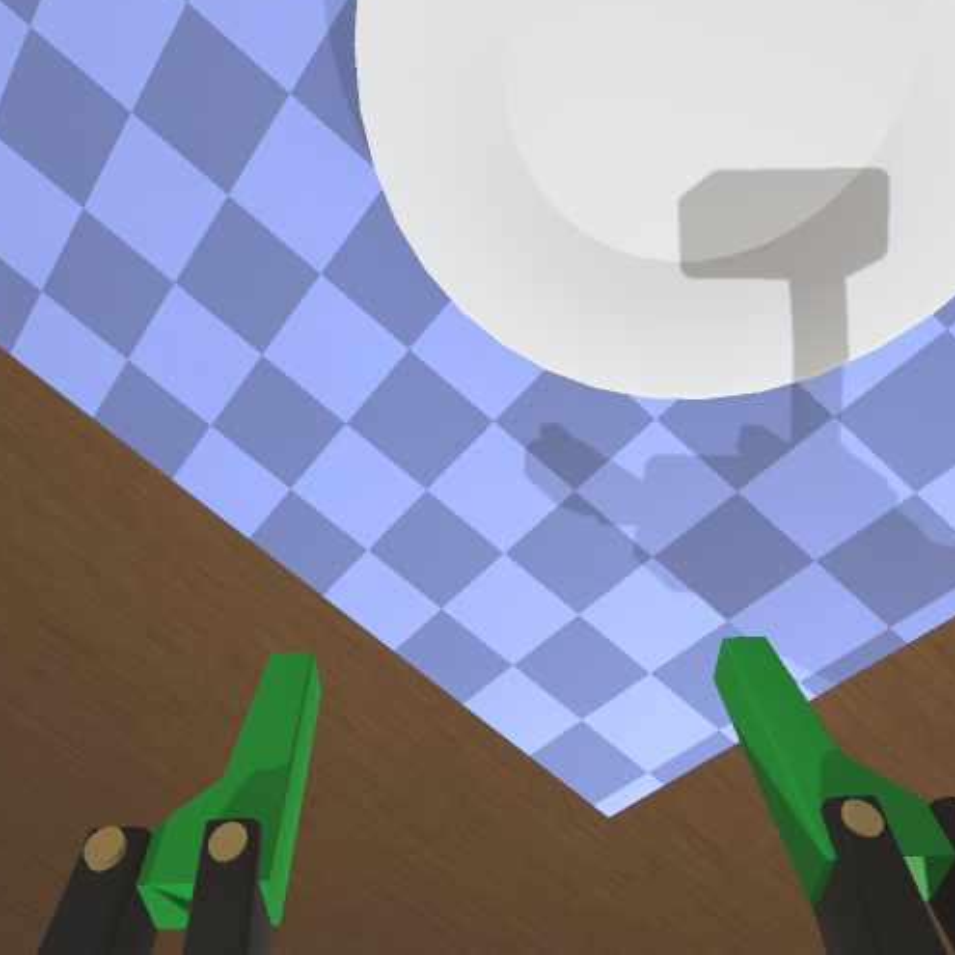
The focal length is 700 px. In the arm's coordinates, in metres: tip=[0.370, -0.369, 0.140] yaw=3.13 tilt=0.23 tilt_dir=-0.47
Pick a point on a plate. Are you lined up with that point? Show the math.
Plate: at (730, 120)
Going straight down, the gripper lands at: (564, 353)
Gap right in the picture ≈ 0.053 m
Gap up in the picture ≈ 0.082 m
Picture right, in the arm's axes = (cos(yaw), sin(yaw)) = (cos(3.13), sin(3.13)) = (-1.000, 0.012)
Picture up, in the arm's axes = (-sin(yaw), cos(yaw)) = (-0.012, -1.000)
Move = gap right × picture right + gap up × picture up = 0.053 × (-1.000, 0.012) + 0.082 × (-0.012, -1.000) = (-0.054, -0.081) m
New position = tip + move = (0.370, -0.369) + (-0.054, -0.081) = (0.316, -0.450) m
Distance to move = √((-0.054)² + (-0.081)²) = 0.097 m
Lined up (within 0.02 m)? 0.097 ≥ 0.02, so no
